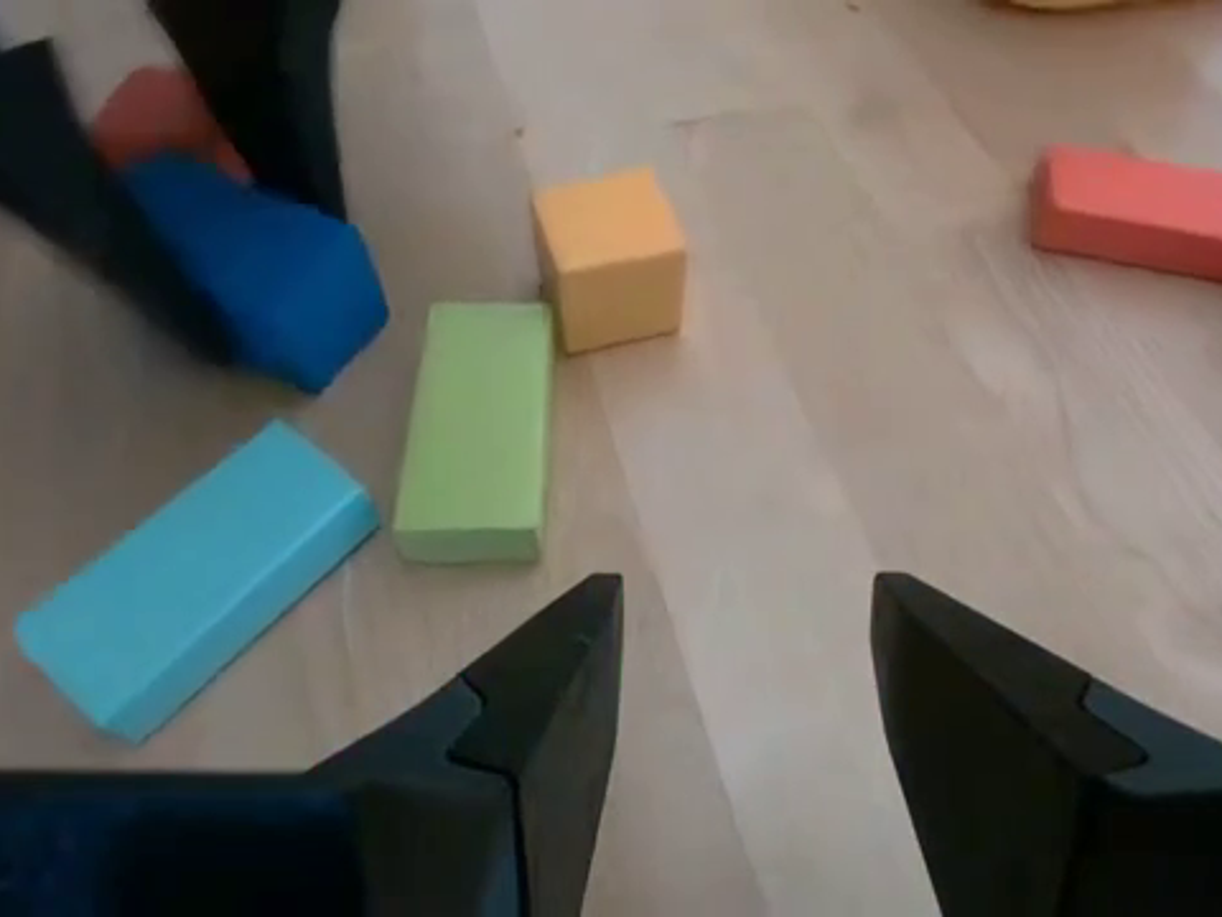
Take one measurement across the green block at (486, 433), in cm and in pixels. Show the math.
True size ~ 2.9 cm
Opposite edges: (411, 427), (548, 438)
Apparent size = sqrt((548 - 411)**2 + (438 - 427)**2) = 137 px
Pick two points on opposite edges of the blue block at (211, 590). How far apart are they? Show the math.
True size ~ 3.2 cm
Opposite edges: (147, 520), (254, 637)
Apparent size = sqrt((254 - 147)**2 + (637 - 520)**2) = 159 px
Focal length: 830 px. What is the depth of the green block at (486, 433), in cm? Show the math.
Depth = focal length * true size / apparent size = 830 * 2.9 / 137 = 17.6 cm
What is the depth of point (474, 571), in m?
0.174
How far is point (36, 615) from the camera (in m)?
0.150
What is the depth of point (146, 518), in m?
0.162
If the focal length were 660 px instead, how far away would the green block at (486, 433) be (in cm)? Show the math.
Depth = focal length * true size / apparent size = 660 * 2.9 / 137 = 14.0 cm
